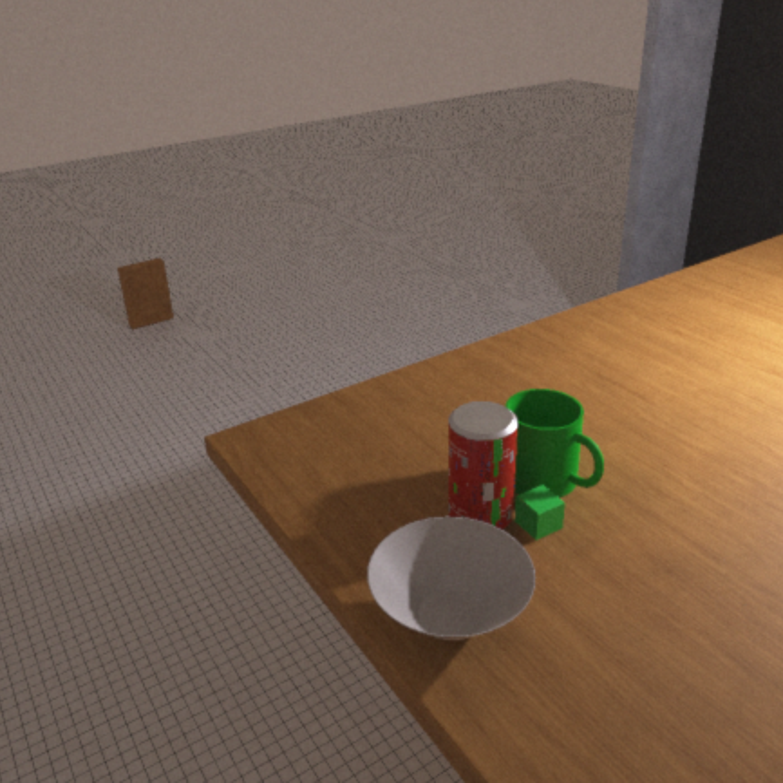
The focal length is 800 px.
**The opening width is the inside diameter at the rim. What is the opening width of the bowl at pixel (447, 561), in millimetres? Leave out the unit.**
141

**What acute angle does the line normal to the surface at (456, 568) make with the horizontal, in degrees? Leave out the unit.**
41

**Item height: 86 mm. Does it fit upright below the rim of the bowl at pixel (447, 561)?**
no

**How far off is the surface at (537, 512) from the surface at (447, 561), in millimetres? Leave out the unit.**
106

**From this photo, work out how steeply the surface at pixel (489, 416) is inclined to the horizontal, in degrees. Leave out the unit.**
0

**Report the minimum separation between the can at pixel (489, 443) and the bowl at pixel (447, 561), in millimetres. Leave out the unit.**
36

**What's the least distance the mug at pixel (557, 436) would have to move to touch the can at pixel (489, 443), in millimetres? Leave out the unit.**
23

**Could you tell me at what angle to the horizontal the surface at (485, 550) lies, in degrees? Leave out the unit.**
50

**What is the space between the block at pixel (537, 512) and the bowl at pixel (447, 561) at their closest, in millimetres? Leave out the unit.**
64

